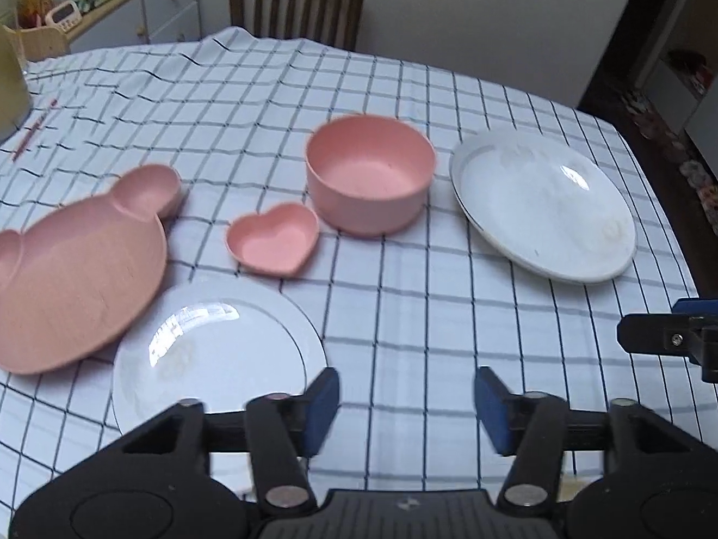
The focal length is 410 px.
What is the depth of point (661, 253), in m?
0.415
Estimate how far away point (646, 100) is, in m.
2.291
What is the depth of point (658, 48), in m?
2.143
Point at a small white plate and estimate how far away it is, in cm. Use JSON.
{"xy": [216, 352], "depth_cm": 26.2}
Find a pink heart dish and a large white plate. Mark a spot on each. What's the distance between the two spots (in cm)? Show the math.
Pink heart dish: at (273, 243), depth: about 32.6 cm
Large white plate: at (543, 205), depth: about 41.1 cm
Gap in the image plane: about 25.9 cm
Depth gap = 41.1 - 32.6 = 8.5 cm
Distance = sqrt(gap in the image plane^2 + depth gap^2) = sqrt(25.9^2 + 8.5^2) = 27.3 cm
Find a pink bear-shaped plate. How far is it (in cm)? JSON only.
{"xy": [69, 270], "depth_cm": 26.6}
